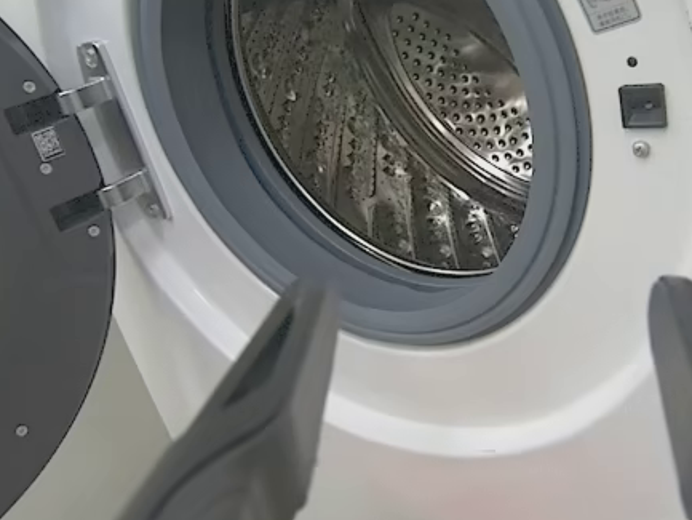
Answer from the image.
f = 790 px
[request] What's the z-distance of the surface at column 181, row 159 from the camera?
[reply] 0.573 meters
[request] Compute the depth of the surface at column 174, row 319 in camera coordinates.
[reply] 0.654 meters
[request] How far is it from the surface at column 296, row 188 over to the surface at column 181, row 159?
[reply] 0.098 meters
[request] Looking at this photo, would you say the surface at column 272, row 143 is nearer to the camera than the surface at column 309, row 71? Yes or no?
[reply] yes
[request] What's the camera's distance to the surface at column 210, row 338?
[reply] 0.639 meters
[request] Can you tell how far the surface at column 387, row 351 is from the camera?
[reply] 0.552 meters
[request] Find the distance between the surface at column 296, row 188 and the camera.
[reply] 0.632 meters
